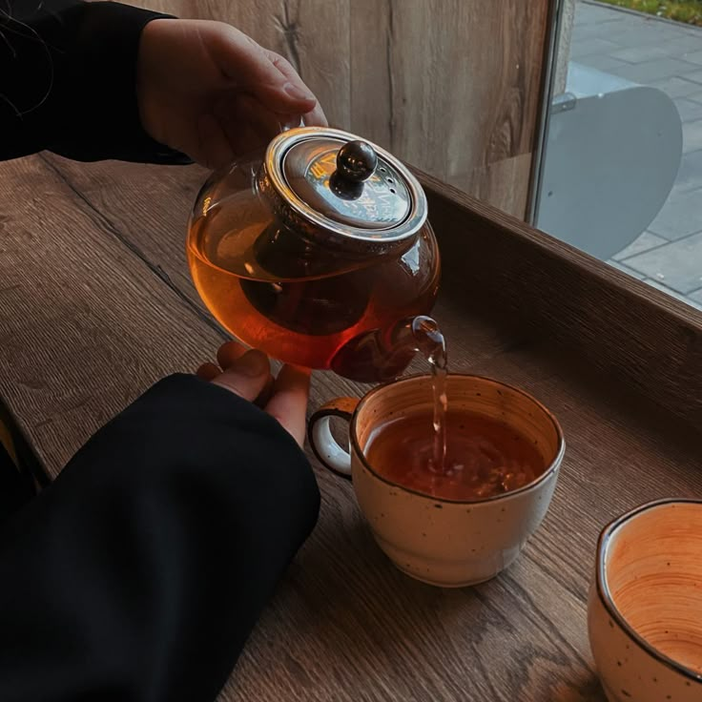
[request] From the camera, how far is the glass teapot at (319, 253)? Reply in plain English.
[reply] It's roughly 60.5 cm from the lens.
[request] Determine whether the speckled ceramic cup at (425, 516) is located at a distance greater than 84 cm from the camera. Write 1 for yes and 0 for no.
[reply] 0
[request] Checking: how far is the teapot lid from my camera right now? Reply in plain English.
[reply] Around 60.5 cm.
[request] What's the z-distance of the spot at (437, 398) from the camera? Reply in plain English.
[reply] Roughly 60.9 cm from the viewpoint.
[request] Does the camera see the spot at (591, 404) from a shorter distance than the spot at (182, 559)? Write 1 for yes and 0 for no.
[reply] 0
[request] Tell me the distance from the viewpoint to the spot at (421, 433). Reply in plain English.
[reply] About 61.0 cm.
